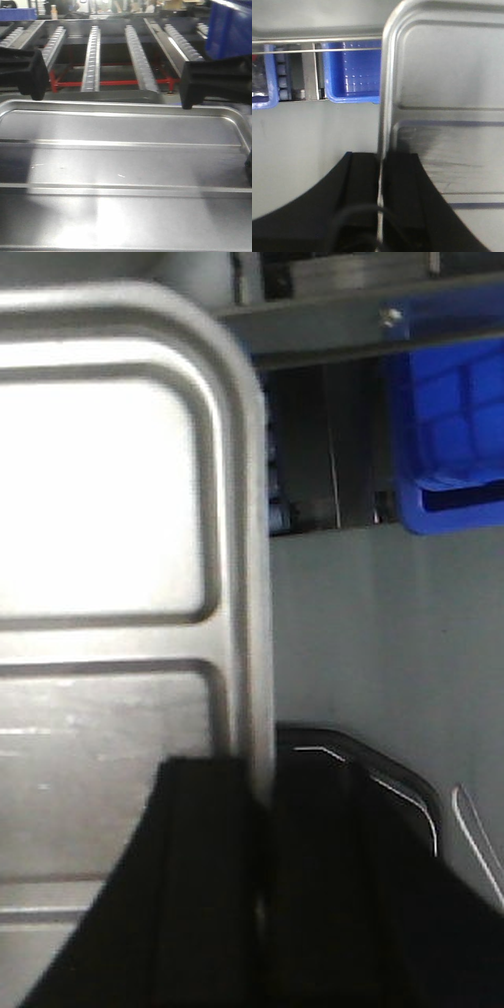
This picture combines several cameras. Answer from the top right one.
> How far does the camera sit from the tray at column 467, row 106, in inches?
Somewhere near 4.9 in.
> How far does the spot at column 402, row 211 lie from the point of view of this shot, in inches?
3.0 in.
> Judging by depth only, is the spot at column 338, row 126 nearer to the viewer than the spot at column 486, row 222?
no
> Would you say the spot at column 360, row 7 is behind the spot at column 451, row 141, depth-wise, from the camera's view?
yes
